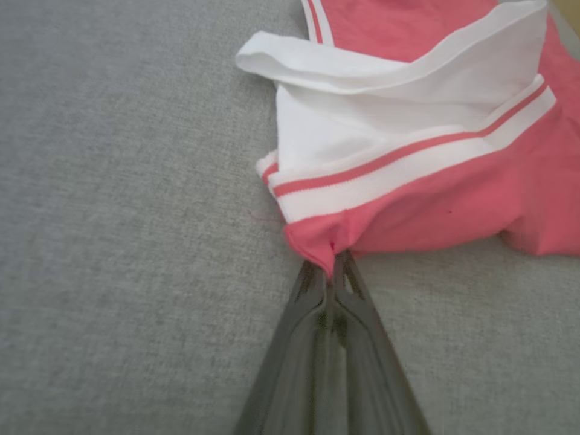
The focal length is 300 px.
i need the depth for the point at x=460, y=209
1: 101mm
2: 195mm
1

Which one is more in the foreground, the point at x=554, y=216 or the point at x=32, y=336?
1: the point at x=32, y=336
2: the point at x=554, y=216
1

I want to know how far the point at x=397, y=216 is from the point at x=231, y=80.
1: 186mm
2: 98mm
3: 52mm
2

How far away from the viewer does the point at x=415, y=64 sit?
1: 180mm
2: 420mm
3: 118mm
4: 275mm
3

Could you check which is nearer to the camera, the point at x=231, y=80 or the point at x=66, y=276?
1: the point at x=66, y=276
2: the point at x=231, y=80
1

